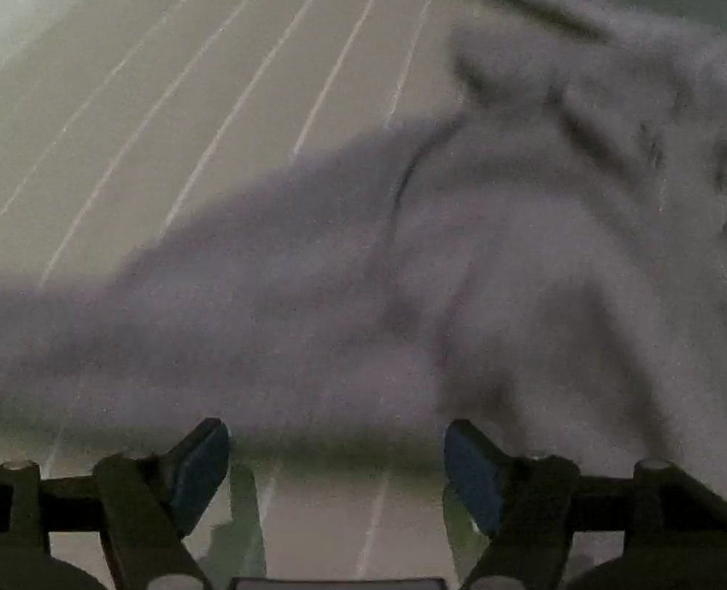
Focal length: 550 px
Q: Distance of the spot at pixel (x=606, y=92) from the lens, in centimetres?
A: About 30.1 cm
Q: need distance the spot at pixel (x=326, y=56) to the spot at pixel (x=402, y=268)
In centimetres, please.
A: About 15.3 cm
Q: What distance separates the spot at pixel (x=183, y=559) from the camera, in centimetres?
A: About 6.4 cm
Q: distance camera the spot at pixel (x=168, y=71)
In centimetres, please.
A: About 26.3 cm
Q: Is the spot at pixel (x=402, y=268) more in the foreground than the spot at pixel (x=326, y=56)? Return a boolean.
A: True
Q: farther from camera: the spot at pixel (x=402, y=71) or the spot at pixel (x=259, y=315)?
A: The spot at pixel (x=402, y=71)
